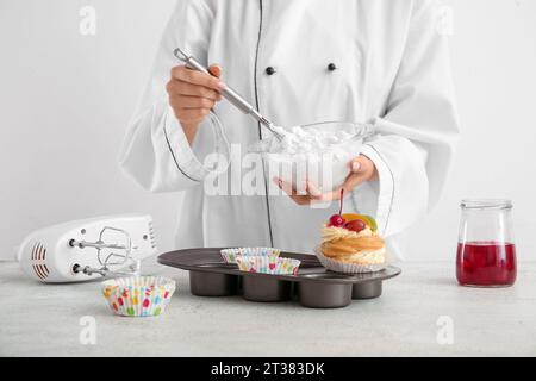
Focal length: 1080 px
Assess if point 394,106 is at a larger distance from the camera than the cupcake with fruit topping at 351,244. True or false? True
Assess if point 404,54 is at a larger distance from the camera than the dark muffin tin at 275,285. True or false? True
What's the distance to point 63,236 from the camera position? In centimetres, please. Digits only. 128.9
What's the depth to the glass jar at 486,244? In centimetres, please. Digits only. 124.3
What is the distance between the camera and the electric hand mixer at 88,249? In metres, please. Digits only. 1.314
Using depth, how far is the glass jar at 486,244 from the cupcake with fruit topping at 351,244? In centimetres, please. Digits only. 17.2
